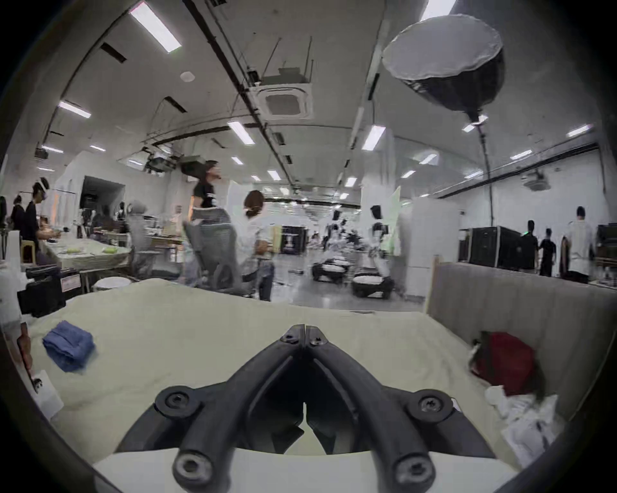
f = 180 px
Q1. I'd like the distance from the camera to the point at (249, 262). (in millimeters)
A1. Looks like 1410 millimeters.

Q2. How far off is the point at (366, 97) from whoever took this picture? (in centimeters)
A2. The depth is 310.2 centimeters.

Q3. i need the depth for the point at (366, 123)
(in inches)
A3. 191.4 inches from the camera.

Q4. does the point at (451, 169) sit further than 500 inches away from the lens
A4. no

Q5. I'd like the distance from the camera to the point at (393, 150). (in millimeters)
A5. Close to 5429 millimeters.

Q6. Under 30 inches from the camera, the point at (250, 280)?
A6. no

